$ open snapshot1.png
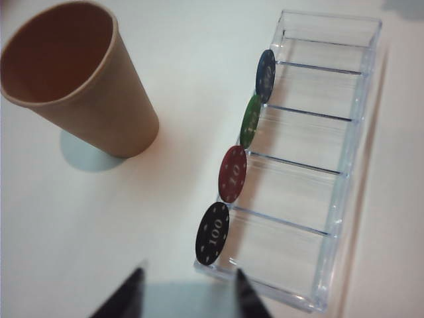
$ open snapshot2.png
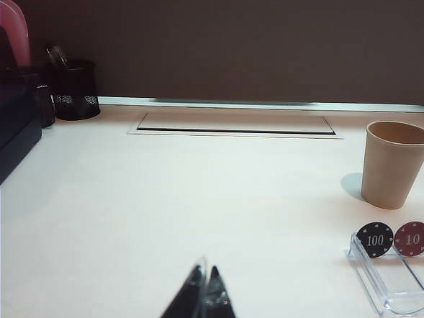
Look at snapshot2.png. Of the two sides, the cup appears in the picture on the right.
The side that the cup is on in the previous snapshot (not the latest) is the left.
